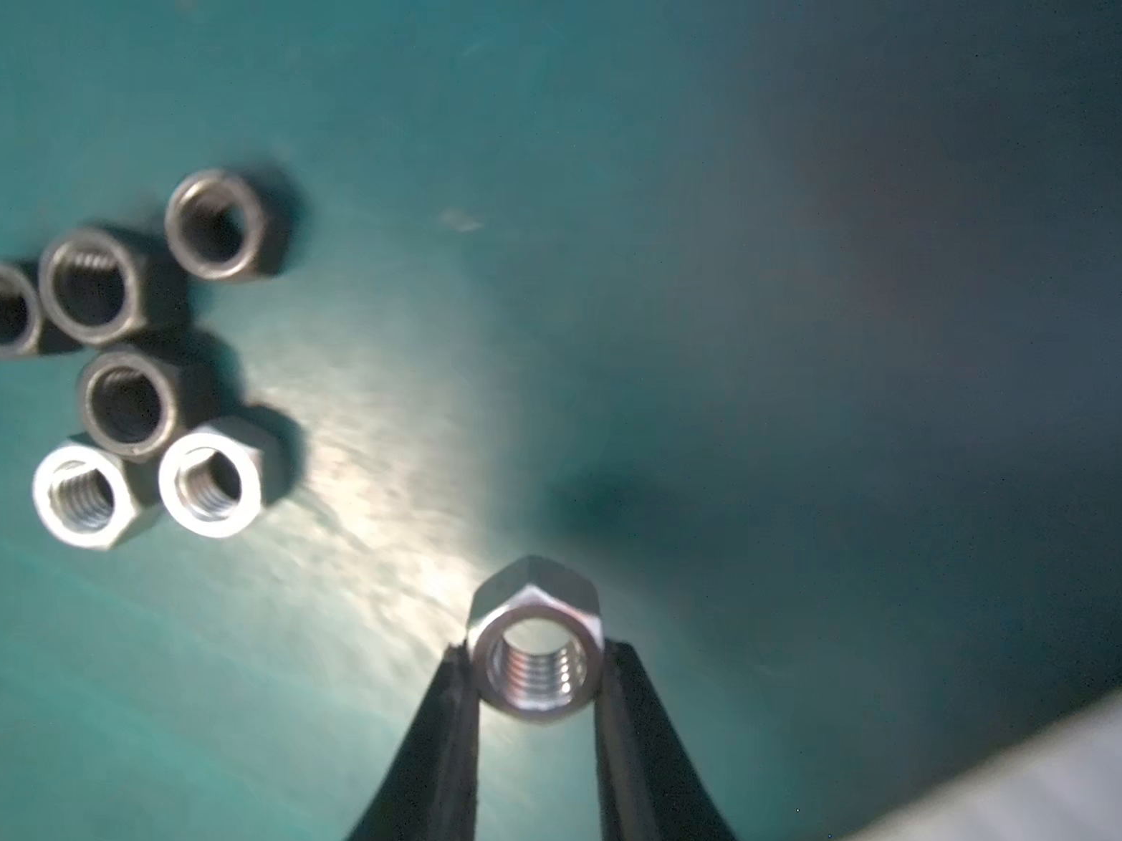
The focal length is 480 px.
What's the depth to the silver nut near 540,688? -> approx. 91 millimetres
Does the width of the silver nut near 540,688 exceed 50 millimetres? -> no
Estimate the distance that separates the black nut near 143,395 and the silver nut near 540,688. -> approx. 111 millimetres
